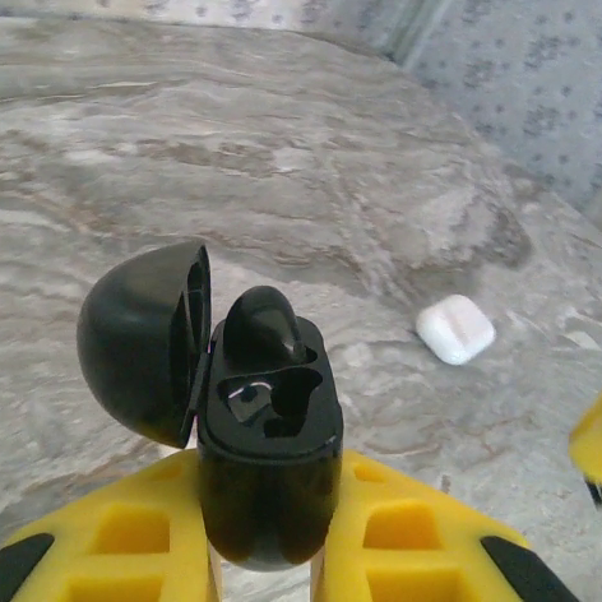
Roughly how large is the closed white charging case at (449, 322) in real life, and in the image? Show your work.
Actual size: about 4.5 cm
Edges: (435, 304), (476, 356)
Size in pixels = sqrt((476 - 435)^2 + (356 - 304)^2) = 66 px
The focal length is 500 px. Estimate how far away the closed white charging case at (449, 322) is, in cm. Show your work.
Distance = focal length * actual size / size in pixels = 500 * 4.5 / 66 = 34.1 cm
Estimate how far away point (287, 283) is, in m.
0.34
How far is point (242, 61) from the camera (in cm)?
54.3
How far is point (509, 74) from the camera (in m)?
0.69
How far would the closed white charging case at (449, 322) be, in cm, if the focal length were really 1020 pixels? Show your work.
Distance = focal length * actual size / size in pixels = 1020 * 4.5 / 66 = 69.5 cm
